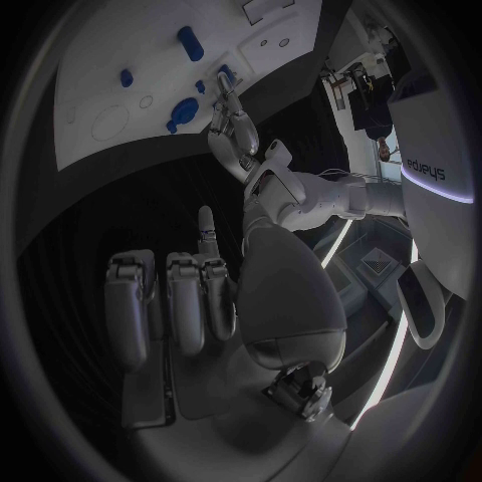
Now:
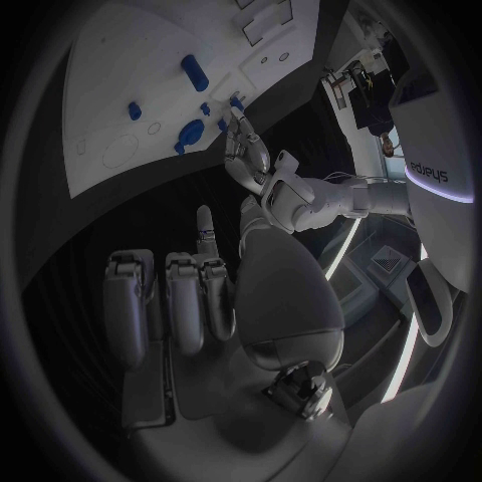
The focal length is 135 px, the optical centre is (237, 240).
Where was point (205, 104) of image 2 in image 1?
[200, 82]
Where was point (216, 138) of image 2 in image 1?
[210, 121]
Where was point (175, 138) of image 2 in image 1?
[167, 115]
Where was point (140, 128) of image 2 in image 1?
[131, 99]
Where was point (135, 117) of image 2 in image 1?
[126, 84]
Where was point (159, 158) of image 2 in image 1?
[150, 135]
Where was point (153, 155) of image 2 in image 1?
[144, 131]
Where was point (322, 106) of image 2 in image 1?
[321, 105]
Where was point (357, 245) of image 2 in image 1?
[348, 246]
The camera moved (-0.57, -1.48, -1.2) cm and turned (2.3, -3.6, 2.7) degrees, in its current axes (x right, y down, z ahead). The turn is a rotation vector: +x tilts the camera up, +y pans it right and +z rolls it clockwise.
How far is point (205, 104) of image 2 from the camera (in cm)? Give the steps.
Match in image 1: (200, 82)
Lens distortion: too large to triangulate
Estimated depth ≈ 19.8 cm
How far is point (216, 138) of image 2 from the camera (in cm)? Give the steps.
Match in image 1: (210, 121)
Lens distortion: too large to triangulate
Estimated depth ≈ 38.0 cm
